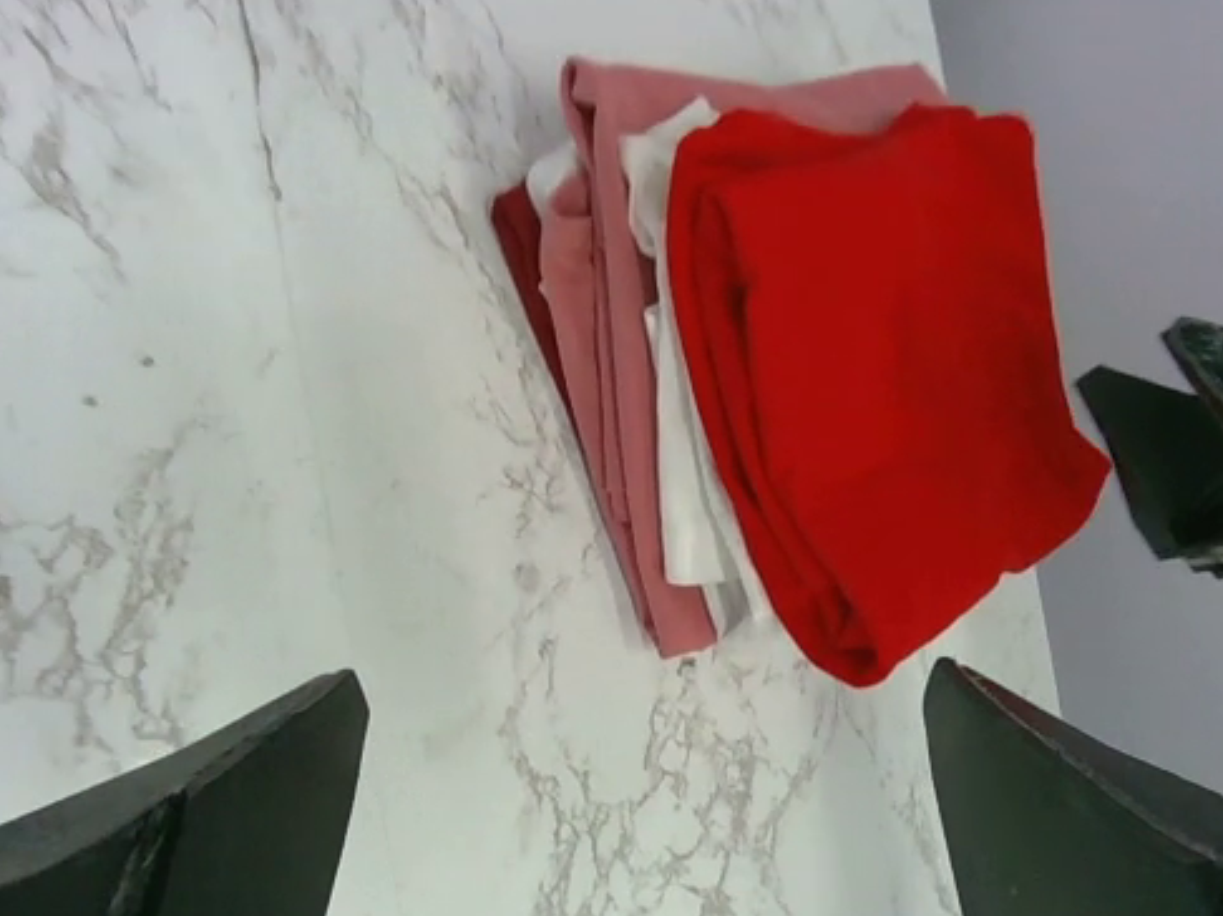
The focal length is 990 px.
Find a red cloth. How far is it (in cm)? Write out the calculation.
Pixel: (869, 340)
Endpoints: (832, 134), (946, 624)
Apparent size = sqrt((946 - 832)^2 + (624 - 134)^2) = 503 px
Physical size: about 20.8 cm
Distance = focal length * physical size / apparent size = 990 * 20.8 / 503 = 40.9 cm
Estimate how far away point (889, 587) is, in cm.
39.6
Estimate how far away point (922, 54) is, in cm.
68.6
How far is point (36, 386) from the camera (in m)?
0.295
